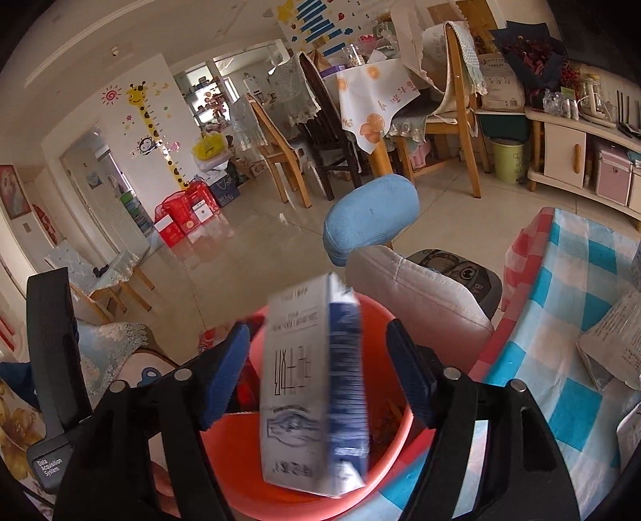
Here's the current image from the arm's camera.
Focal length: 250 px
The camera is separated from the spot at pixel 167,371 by 20.4 in.
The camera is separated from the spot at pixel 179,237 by 97.7 in.
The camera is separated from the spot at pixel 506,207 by 36.2 in.
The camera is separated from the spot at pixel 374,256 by 12.8 in.
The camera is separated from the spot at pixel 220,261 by 65.5 in.
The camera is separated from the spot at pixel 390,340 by 4.0 in.
